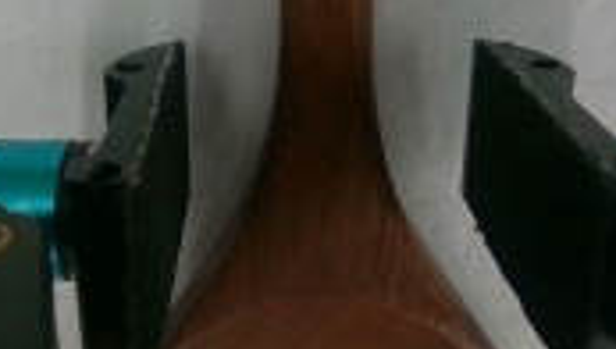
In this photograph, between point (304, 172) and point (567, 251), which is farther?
point (304, 172)

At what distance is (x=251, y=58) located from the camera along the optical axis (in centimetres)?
10.6

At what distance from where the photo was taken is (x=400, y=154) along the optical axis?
0.371ft

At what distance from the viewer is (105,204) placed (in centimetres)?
6.6

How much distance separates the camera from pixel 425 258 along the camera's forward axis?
0.336 ft

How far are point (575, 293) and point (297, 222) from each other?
4.0cm

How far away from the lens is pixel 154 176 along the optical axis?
2.90 inches

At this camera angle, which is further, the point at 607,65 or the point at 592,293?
the point at 607,65

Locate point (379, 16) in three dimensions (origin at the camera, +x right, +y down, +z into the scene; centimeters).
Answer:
(1.0, -2.2, 10.5)

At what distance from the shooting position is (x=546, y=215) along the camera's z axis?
0.08 meters

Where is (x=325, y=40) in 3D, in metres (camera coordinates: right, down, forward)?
(0.002, -0.016, 0.093)

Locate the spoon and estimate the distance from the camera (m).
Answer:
[332,183], 0.104 m

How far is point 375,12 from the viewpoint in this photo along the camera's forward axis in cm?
10.5

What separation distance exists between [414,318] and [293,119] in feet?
0.09

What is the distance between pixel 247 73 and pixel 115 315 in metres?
0.05

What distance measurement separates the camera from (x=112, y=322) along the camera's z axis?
0.233ft

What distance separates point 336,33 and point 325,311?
0.03 meters
